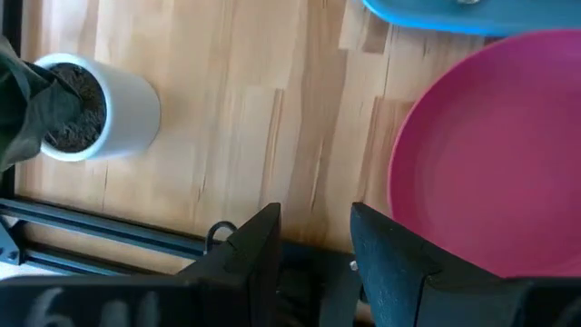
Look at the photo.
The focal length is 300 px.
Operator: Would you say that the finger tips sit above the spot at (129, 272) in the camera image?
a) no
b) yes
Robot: b) yes
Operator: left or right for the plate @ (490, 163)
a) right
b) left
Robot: a) right
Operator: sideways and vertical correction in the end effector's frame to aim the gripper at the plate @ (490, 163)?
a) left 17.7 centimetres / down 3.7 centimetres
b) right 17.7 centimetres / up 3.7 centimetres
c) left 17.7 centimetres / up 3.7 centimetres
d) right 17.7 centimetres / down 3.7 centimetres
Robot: d) right 17.7 centimetres / down 3.7 centimetres
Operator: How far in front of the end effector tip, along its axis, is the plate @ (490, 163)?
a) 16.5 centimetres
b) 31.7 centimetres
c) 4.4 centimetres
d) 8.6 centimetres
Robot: a) 16.5 centimetres
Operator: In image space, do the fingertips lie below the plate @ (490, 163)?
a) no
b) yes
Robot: b) yes
